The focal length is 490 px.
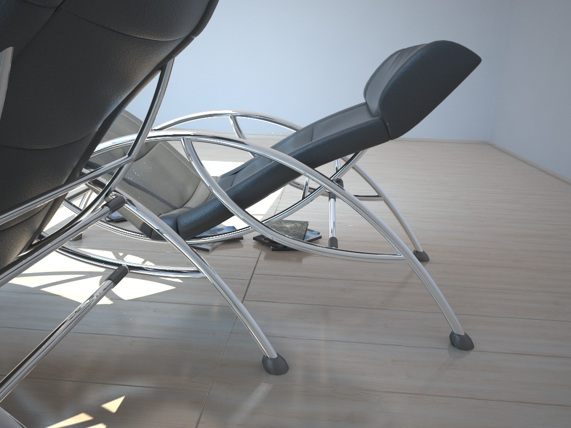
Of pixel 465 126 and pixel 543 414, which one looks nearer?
pixel 543 414

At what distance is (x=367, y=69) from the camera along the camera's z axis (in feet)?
19.8

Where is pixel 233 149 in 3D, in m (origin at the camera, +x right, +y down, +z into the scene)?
(-0.54, -0.68, 5.21)

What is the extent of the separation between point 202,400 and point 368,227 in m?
1.69

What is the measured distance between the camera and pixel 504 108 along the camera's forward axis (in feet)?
18.5

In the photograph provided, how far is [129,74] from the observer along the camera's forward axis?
92cm

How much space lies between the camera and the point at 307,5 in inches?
231

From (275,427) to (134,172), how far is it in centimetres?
106

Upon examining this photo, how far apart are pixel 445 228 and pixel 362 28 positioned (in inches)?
151

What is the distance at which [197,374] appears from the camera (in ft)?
4.72

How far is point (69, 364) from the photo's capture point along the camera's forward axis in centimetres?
147

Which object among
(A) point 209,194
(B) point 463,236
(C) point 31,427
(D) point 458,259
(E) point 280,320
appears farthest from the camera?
(B) point 463,236

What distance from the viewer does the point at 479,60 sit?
139cm

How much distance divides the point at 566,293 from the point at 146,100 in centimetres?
553

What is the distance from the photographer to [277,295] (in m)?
1.95

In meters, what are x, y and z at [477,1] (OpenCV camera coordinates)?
(2.21, -2.46, 5.71)

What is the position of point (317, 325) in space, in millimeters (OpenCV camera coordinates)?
(110, 391, 1731)

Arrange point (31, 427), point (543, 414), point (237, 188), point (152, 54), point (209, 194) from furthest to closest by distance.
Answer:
point (209, 194)
point (237, 188)
point (543, 414)
point (31, 427)
point (152, 54)

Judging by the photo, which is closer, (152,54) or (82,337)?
(152,54)

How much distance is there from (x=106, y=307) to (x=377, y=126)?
1157 millimetres

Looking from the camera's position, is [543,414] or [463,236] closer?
[543,414]

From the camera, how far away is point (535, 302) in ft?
6.42

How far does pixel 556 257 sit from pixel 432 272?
2.35ft
